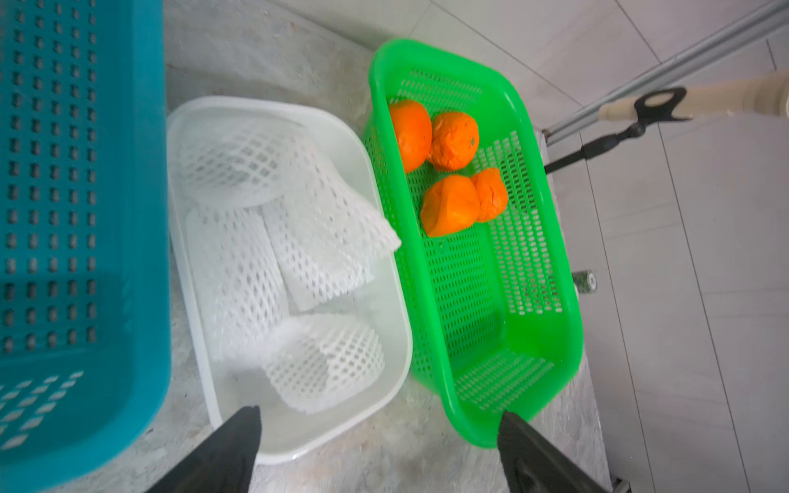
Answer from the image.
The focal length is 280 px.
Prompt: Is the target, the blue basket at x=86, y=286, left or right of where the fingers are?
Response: Left.

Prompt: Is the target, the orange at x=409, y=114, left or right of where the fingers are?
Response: Right.

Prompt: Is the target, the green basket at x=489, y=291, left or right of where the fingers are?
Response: Right.

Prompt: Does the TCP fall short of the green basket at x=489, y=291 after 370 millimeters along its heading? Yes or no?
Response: no

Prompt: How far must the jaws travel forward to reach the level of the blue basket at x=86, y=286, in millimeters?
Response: About 96 millimeters.

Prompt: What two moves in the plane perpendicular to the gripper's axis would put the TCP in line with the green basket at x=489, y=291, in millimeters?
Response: Move 161 millimeters right and 143 millimeters down.

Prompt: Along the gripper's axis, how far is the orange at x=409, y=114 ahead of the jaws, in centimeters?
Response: The orange at x=409, y=114: 25.9 centimeters.

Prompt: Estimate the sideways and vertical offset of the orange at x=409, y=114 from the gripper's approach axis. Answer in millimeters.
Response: Move 27 millimeters right and 84 millimeters up.

